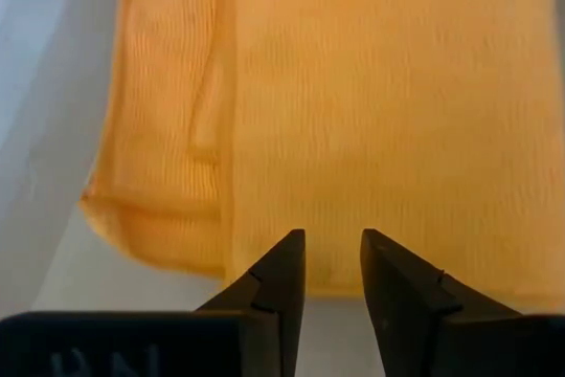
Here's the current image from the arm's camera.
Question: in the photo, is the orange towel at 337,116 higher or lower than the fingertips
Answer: Higher.

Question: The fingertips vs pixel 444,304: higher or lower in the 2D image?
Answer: Higher.

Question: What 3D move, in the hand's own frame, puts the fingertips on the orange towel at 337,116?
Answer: 0.003 m to the right; 0.039 m up; 0.028 m forward.

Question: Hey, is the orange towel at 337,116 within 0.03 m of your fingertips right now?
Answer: No.

